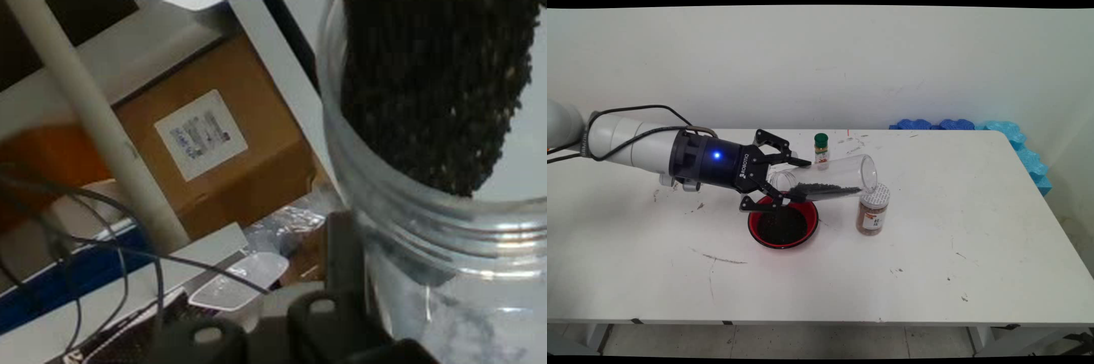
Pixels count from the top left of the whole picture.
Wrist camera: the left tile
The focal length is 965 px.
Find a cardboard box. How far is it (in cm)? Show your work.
Location: (210, 137)
Edge pixels: (178, 70), (264, 216)
Size in pixels = √((264 - 178)² + (216 - 70)²) = 169 px
Actual size ≈ 23.8 cm
Distance = focal length × actual size / size in pixels = 965 × 23.8 / 169 = 135.9 cm
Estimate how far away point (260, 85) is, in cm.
133.7
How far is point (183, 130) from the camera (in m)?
1.36
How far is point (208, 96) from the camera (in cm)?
135.1
